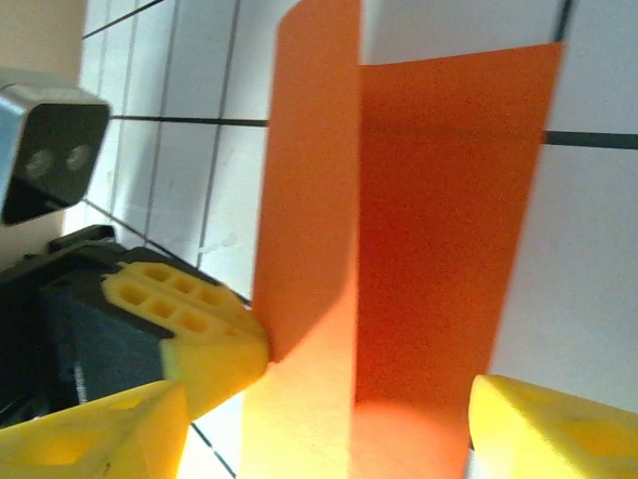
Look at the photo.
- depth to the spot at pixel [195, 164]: 29.8cm
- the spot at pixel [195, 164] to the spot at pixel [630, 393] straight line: 26.8cm
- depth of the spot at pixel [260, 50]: 24.4cm
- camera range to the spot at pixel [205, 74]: 29.2cm
